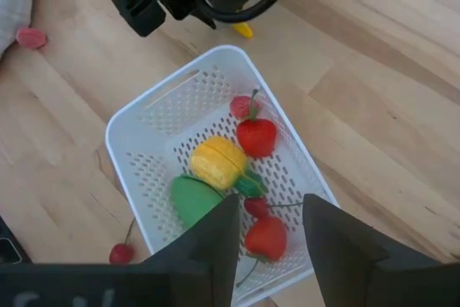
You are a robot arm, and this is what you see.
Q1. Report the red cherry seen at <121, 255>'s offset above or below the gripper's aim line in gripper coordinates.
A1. down 6.3 inches

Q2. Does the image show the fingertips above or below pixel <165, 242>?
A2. above

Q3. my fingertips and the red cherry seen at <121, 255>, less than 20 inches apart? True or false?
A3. true

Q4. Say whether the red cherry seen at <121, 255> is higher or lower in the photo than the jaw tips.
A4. lower

